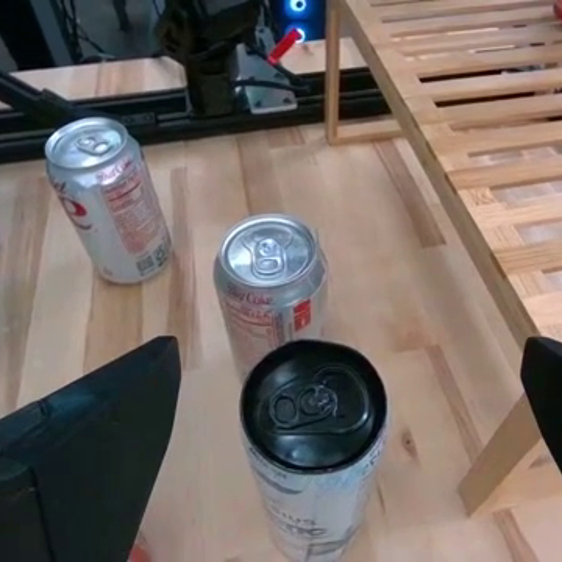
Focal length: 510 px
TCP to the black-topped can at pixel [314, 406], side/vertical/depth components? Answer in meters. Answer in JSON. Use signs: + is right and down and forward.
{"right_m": -0.012, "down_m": 0.054, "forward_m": 0.063}
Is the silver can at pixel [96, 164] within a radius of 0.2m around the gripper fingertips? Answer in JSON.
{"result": false}
